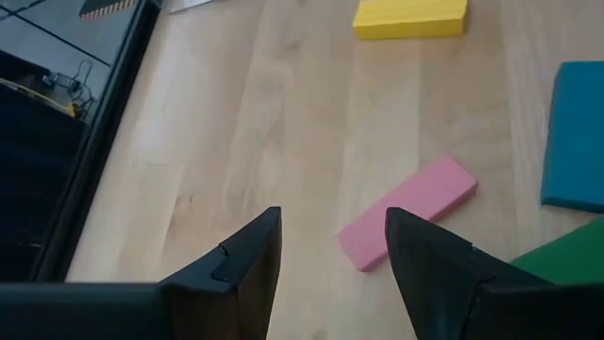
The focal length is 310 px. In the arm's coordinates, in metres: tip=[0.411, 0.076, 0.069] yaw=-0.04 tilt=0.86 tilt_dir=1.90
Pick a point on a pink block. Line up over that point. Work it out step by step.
Pink block: pixel (439, 187)
Spot straight below the gripper: (369, 254)
Error right in the picture ≈ 0.040 m
Error up in the picture ≈ 0.031 m
Picture right, in the arm's axes = (cos(yaw), sin(yaw)) = (cos(-0.04), sin(-0.04)) = (0.999, -0.040)
Picture up, in the arm's axes = (-sin(yaw), cos(yaw)) = (0.040, 0.999)
Move = error right * picture right + error up * picture up = 0.040 * (0.999, -0.040) + 0.031 * (0.040, 0.999) = (0.041, 0.029) m
Goal = tip + move = (0.411, 0.076) + (0.041, 0.029) = (0.452, 0.105) m
Length of the move = sqrt(0.041^2 + 0.029^2) = 0.050 m
Lined up before the move (within 0.02 m)? 0.050 >= 0.02, so no
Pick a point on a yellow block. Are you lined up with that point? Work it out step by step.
Yellow block: pixel (389, 19)
Spot straight below the gripper: (369, 254)
Error right in the picture ≈ 0.030 m
Error up in the picture ≈ 0.152 m
Picture right, in the arm's axes = (cos(yaw), sin(yaw)) = (cos(-0.04), sin(-0.04)) = (0.999, -0.040)
Picture up, in the arm's axes = (-sin(yaw), cos(yaw)) = (0.040, 0.999)
Move = error right * picture right + error up * picture up = 0.030 * (0.999, -0.040) + 0.152 * (0.040, 0.999) = (0.036, 0.151) m
Goal = tip + move = (0.411, 0.076) + (0.036, 0.151) = (0.447, 0.227) m
Length of the move = sqrt(0.036^2 + 0.151^2) = 0.155 m
Lined up (within 0.02 m)? 0.155 >= 0.02, so no
